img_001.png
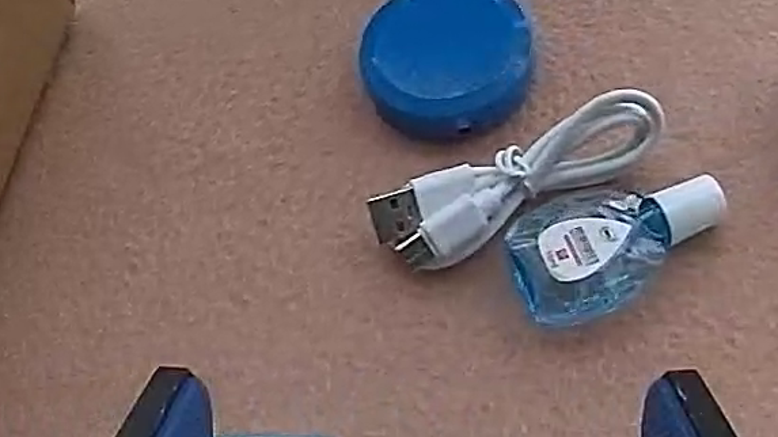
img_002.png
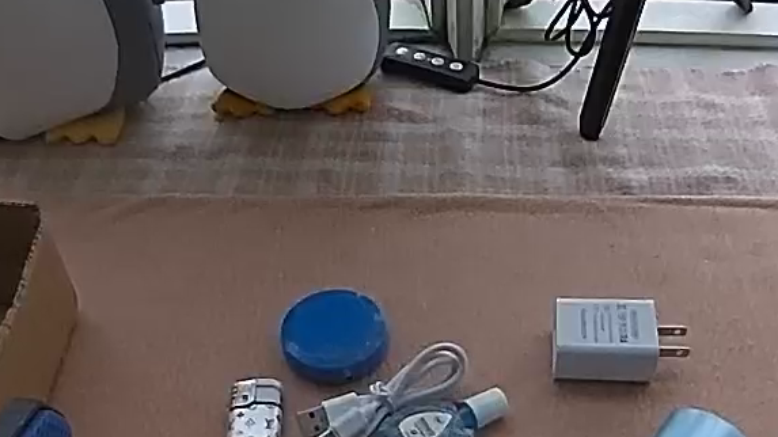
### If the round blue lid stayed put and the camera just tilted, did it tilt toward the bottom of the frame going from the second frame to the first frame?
Yes

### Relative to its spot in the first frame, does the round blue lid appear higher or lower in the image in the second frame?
Lower

